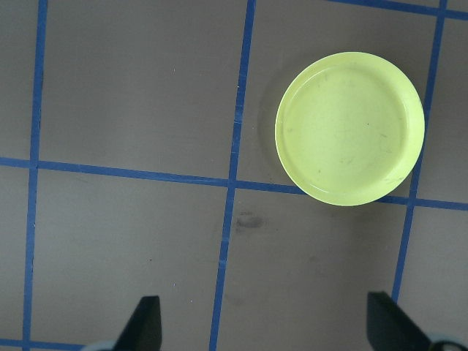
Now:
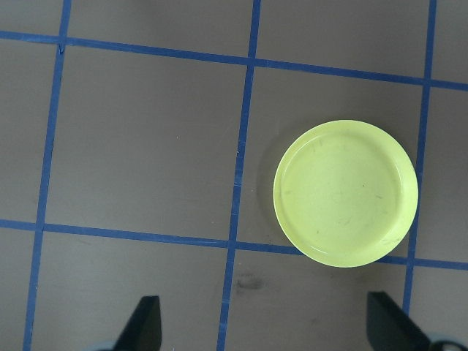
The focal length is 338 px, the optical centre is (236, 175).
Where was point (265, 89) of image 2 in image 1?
[268, 18]
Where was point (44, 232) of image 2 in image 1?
[39, 170]
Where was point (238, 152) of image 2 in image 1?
[238, 87]
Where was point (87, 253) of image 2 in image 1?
[84, 191]
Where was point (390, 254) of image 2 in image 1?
[391, 194]
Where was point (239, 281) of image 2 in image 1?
[239, 219]
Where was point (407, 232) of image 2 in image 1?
[410, 172]
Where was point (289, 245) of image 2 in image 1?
[291, 184]
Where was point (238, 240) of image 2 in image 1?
[237, 178]
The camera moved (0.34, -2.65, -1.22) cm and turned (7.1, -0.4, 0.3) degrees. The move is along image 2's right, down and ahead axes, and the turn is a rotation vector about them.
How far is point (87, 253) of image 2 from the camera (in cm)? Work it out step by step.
In image 1: (84, 191)
Lens distortion: small
Without the rotation = (84, 191) rotated by (-7.1, 0.4, -0.3) degrees = (85, 234)
Shift in y = 234 - 253 = -19 px
Pixels from centre = 234 - 175 = 59 px
Depth = (focal length × move down - pixels from centre × move ahead) / shift = (338 × (-2.65) - 59 × (-1.22)) / (-19) = (-895.7 - (-71.98)) / (-19) = -823.72 / (-19) = 43.4 cm
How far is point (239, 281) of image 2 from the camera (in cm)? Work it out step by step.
In image 1: (239, 219)
Lens distortion: small
Without the rotation = (239, 219) rotated by (-7.1, 0.4, -0.3) degrees = (242, 263)
Shift in y = 263 - 281 = -18 px
Pixels from centre = 263 - 175 = 88 px
Depth = (focal length × move down - pixels from centre × move ahead) / shift = (338 × (-2.65) - 88 × (-1.22)) / (-18) = (-895.7 - (-107.36)) / (-18) = -788.34 / (-18) = 43.8 cm
